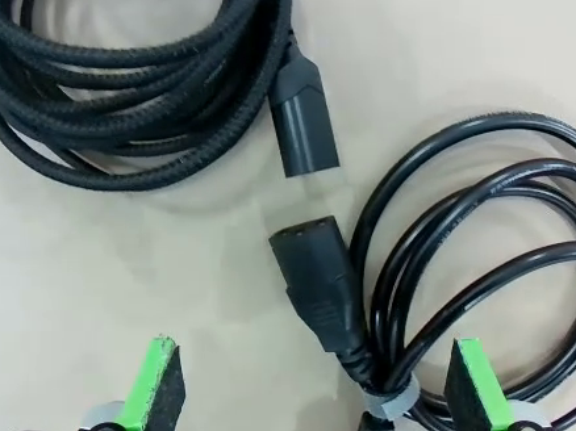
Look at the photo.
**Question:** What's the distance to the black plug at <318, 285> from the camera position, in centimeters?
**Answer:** Around 15.4 cm.

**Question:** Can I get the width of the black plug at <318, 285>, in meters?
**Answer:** Around 0.023 m.

